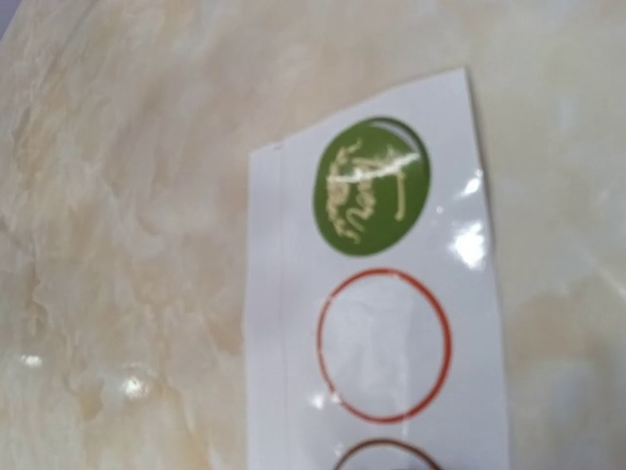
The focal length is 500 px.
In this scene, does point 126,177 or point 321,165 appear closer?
point 321,165

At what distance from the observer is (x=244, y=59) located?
0.154 meters

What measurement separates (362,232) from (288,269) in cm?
2.3

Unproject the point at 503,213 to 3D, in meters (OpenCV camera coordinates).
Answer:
(0.038, -0.004, 0.093)

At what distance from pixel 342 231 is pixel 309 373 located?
1.34 inches

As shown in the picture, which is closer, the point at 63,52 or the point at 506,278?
the point at 506,278

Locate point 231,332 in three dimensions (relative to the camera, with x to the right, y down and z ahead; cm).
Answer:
(-2.1, 2.6, 13.3)

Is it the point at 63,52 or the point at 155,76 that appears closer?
the point at 155,76

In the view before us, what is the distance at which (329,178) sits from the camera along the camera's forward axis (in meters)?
0.122

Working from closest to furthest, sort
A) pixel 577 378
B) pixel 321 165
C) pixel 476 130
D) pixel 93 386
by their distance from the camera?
pixel 577 378
pixel 476 130
pixel 321 165
pixel 93 386

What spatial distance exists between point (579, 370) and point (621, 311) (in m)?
0.012

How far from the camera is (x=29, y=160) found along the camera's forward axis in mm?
264

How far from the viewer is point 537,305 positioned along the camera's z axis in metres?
0.086

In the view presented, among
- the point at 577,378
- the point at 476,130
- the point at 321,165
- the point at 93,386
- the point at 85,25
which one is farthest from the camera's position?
the point at 85,25

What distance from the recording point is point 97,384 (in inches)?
6.76

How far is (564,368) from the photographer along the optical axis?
80 millimetres

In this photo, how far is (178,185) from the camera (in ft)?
0.531

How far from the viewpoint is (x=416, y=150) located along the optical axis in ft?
0.355

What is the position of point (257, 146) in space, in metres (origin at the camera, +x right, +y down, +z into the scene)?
(-0.014, -0.025, 0.141)

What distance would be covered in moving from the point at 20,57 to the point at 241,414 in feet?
1.127

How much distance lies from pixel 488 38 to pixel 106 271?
5.99 inches

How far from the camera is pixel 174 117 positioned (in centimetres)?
17.3

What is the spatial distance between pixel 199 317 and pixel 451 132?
87mm
